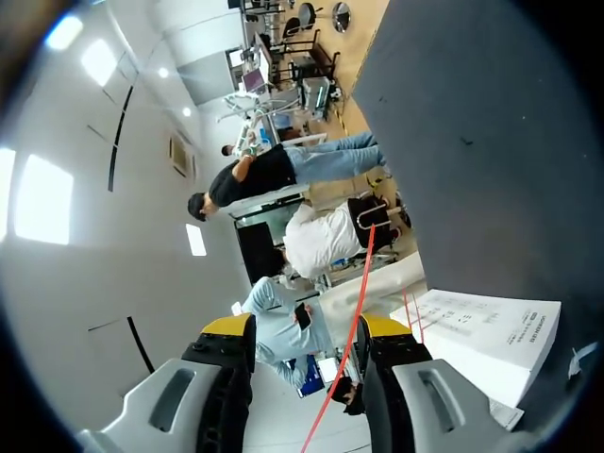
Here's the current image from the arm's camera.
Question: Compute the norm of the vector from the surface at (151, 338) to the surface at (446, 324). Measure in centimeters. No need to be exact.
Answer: 232 cm

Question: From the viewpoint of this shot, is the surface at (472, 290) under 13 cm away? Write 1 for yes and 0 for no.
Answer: 0

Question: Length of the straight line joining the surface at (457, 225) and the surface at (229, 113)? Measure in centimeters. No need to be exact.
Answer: 283 cm

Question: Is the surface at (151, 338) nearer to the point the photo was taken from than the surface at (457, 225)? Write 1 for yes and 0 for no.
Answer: 0

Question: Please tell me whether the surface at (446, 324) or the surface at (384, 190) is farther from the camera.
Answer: the surface at (384, 190)

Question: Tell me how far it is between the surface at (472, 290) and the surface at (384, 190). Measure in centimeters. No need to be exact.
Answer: 166 cm

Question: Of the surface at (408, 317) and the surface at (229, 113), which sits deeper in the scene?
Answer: the surface at (229, 113)

